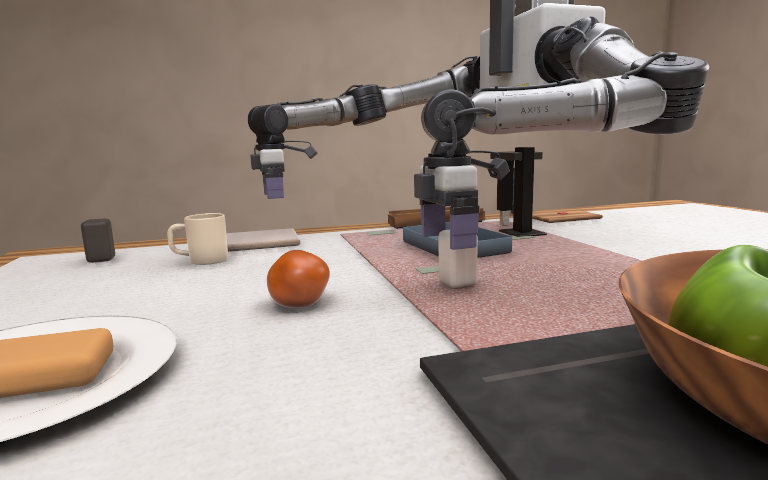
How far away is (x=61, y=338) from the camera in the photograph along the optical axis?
1.691 feet

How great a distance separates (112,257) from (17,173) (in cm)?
254.3

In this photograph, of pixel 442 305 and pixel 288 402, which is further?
pixel 442 305

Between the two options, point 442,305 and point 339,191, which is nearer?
point 442,305

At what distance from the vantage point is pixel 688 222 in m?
1.274

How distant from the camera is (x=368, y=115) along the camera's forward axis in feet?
4.360

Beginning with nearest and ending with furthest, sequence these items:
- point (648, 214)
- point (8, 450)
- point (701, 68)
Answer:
point (8, 450), point (701, 68), point (648, 214)

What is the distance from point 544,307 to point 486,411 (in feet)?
1.003

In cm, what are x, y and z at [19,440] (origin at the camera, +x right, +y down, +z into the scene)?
(-30.7, 16.9, 40.3)

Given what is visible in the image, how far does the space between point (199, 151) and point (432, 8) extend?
1.917 meters

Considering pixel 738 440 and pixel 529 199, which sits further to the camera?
pixel 529 199

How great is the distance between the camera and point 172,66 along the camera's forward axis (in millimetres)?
3044

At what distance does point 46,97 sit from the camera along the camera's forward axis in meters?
2.893

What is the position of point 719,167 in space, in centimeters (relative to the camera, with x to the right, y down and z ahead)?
(255.8, -55.3, 364.6)

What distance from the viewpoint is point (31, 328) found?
0.610 m

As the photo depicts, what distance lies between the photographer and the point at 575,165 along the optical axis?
3.985 metres

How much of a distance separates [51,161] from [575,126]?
328.0cm

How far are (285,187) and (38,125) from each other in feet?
4.977

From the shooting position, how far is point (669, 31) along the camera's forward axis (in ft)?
13.017

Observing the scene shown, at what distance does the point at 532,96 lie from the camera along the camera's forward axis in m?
0.666

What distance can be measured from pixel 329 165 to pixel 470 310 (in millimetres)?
2888

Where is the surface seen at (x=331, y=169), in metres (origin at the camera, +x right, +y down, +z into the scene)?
(-0.378, -0.507, 3.441)

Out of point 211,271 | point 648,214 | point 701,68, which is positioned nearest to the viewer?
point 701,68
